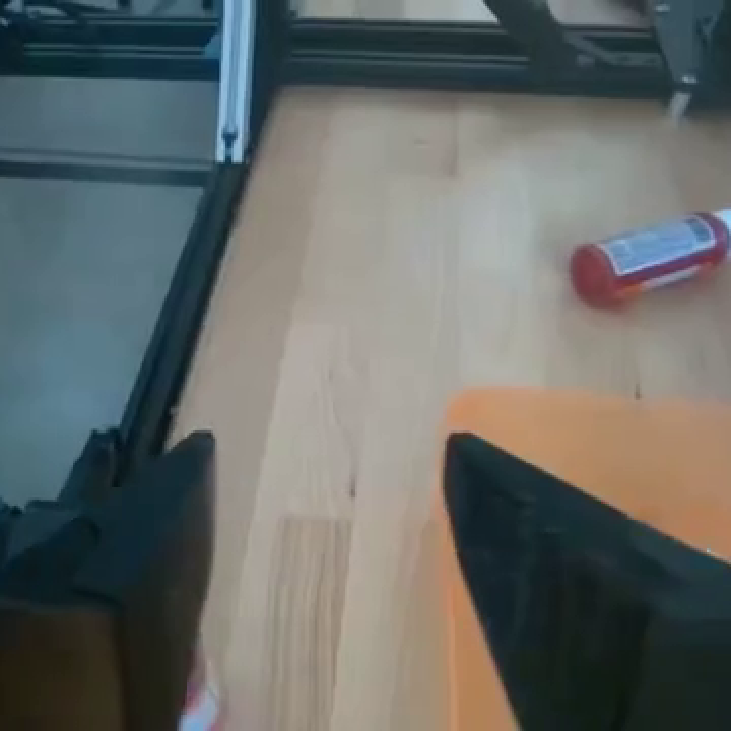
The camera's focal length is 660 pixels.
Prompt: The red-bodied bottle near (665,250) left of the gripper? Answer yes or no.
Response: No

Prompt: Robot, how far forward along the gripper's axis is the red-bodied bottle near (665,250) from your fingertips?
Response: I'd say 258 millimetres.

